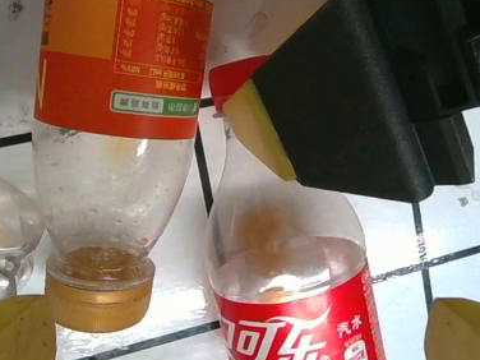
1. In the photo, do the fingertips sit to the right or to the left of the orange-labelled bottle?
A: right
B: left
A
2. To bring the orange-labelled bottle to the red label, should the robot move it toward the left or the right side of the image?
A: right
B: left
A
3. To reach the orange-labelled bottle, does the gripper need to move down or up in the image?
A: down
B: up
B
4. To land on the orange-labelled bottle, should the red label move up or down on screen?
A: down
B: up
B
